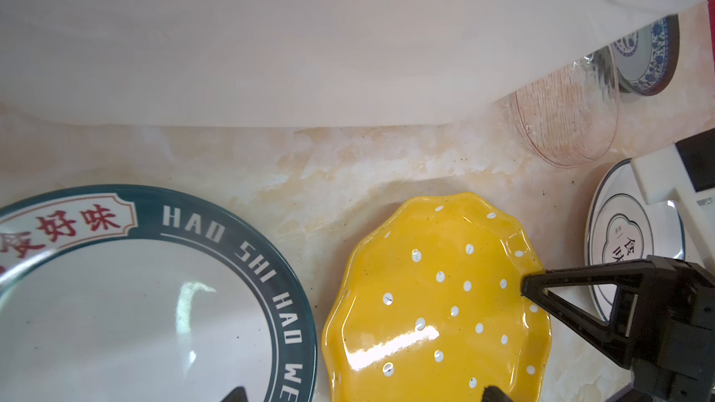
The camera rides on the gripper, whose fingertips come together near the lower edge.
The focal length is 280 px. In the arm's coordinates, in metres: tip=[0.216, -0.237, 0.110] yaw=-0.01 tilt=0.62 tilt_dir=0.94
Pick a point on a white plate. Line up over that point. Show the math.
White plate: pixel (630, 229)
Spot straight below the gripper: (316, 331)
Error right in the image ≈ 0.351 m
Error up in the image ≈ 0.066 m
Image right, in the arm's axes = (cos(yaw), sin(yaw)) = (cos(-0.01), sin(-0.01)) = (1.000, -0.010)
Image up, in the arm's axes = (-sin(yaw), cos(yaw)) = (0.010, 1.000)
Move = error right * image right + error up * image up = 0.351 * (1.000, -0.010) + 0.066 * (0.010, 1.000) = (0.352, 0.062) m
Target = tip + move = (0.216, -0.237) + (0.352, 0.062) = (0.568, -0.175) m
Length of the move = sqrt(0.352^2 + 0.062^2) = 0.357 m
Already lined up (within 0.02 m)? 0.357 >= 0.02, so no
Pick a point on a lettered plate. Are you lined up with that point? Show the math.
Lettered plate: pixel (141, 305)
Spot straight below the gripper: (316, 331)
Error right in the image ≈ -0.091 m
Error up in the image ≈ 0.019 m
Image right, in the arm's axes = (cos(yaw), sin(yaw)) = (cos(-0.01), sin(-0.01)) = (1.000, -0.010)
Image up, in the arm's axes = (-sin(yaw), cos(yaw)) = (0.010, 1.000)
Move = error right * image right + error up * image up = -0.091 * (1.000, -0.010) + 0.019 * (0.010, 1.000) = (-0.091, 0.020) m
Target = tip + move = (0.216, -0.237) + (-0.091, 0.020) = (0.125, -0.217) m
Length of the move = sqrt((-0.091)^2 + 0.020^2) = 0.093 m
Lined up (within 0.02 m)? 0.093 >= 0.02, so no
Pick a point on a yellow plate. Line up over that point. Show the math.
Yellow plate: pixel (434, 329)
Spot straight below the gripper: (316, 331)
Error right in the image ≈ 0.093 m
Error up in the image ≈ -0.011 m
Image right, in the arm's axes = (cos(yaw), sin(yaw)) = (cos(-0.01), sin(-0.01)) = (1.000, -0.010)
Image up, in the arm's axes = (-sin(yaw), cos(yaw)) = (0.010, 1.000)
Move = error right * image right + error up * image up = 0.093 * (1.000, -0.010) + (-0.011) * (0.010, 1.000) = (0.093, -0.012) m
Target = tip + move = (0.216, -0.237) + (0.093, -0.012) = (0.309, -0.249) m
Length of the move = sqrt(0.093^2 + (-0.012)^2) = 0.094 m
Already lined up (within 0.02 m)? 0.094 >= 0.02, so no
